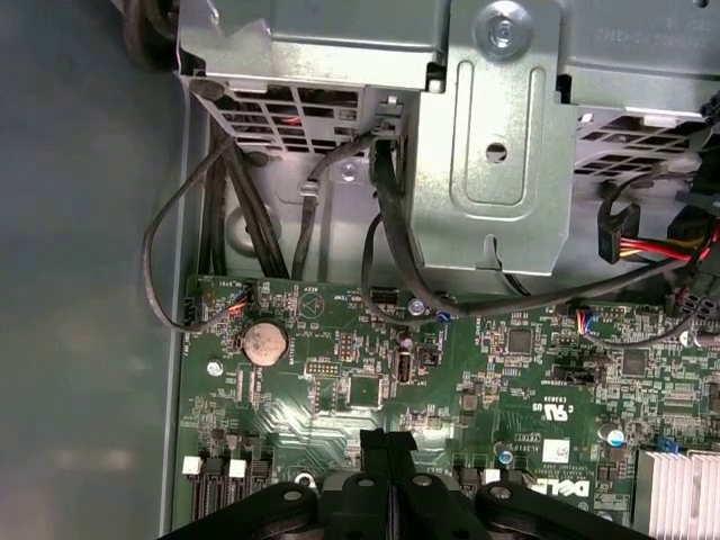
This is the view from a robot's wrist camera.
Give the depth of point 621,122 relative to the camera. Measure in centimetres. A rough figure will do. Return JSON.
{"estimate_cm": 15}
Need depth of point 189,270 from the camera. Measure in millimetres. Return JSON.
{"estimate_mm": 216}
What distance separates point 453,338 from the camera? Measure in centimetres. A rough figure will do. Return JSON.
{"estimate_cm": 22}
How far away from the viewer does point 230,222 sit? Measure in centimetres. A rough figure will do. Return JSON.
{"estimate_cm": 23}
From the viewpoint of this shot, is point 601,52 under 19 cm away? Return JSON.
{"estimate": true}
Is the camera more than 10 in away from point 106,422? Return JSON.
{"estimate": false}
